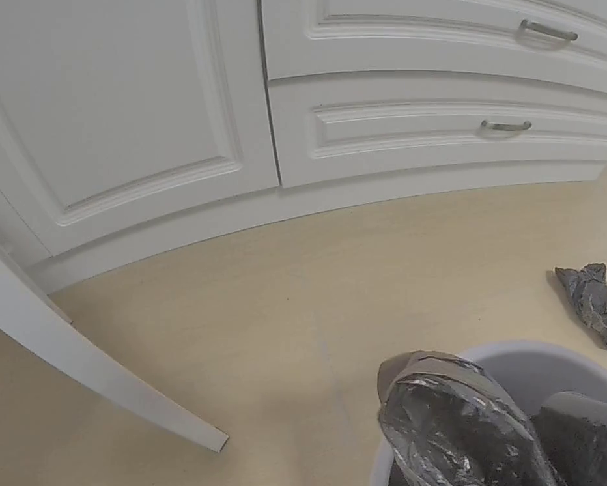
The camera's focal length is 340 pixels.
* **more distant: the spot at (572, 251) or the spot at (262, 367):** spot at (572, 251)
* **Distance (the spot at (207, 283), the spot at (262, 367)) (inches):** 7
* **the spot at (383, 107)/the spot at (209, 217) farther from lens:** spot at (209, 217)
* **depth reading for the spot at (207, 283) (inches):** 23
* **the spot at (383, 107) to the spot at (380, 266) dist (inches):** 10
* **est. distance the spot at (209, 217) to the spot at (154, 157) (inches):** 6
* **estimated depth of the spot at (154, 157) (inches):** 20
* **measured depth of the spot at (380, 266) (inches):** 22
